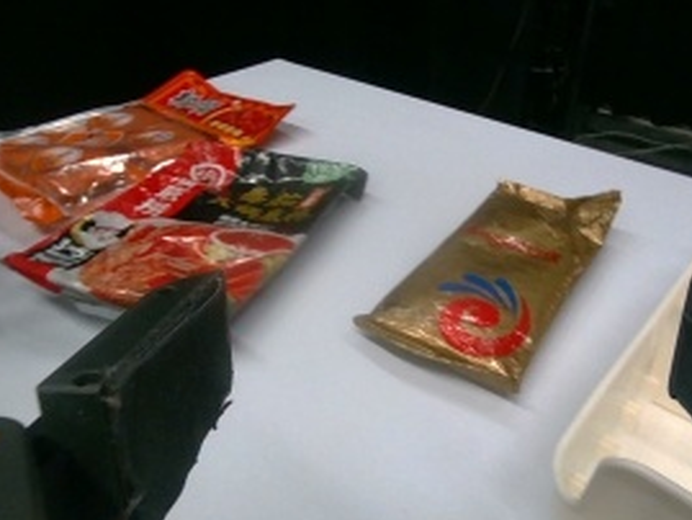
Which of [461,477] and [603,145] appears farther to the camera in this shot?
[603,145]

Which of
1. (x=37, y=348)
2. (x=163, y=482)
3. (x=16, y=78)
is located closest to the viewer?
(x=163, y=482)

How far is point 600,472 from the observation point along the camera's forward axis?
148 millimetres

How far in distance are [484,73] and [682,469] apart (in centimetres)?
151.9

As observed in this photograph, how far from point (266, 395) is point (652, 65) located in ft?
7.273

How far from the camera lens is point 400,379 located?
11.30 inches

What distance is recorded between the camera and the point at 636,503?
142 mm

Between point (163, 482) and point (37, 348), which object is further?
point (37, 348)

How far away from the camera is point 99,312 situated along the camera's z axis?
325mm

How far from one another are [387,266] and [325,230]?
2.47 inches

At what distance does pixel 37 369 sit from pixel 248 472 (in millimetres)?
140

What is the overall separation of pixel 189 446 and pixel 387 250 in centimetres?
31.1

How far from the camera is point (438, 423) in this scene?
263 mm

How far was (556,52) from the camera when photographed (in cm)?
184.5

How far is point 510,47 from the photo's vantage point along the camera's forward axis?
60.05 inches

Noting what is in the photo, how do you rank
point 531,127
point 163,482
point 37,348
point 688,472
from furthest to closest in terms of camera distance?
point 531,127, point 37,348, point 688,472, point 163,482

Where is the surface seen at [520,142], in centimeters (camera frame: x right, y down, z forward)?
(16.7, -11.1, 52.2)

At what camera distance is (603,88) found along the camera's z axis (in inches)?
84.92

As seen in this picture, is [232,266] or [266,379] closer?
[266,379]

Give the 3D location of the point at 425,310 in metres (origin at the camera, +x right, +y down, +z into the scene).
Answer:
(0.044, 0.027, 0.301)

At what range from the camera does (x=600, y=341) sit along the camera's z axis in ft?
0.985

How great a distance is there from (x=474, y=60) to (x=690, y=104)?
97.8 cm

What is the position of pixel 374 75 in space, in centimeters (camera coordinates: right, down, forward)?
(9.0, -55.7, 171.1)
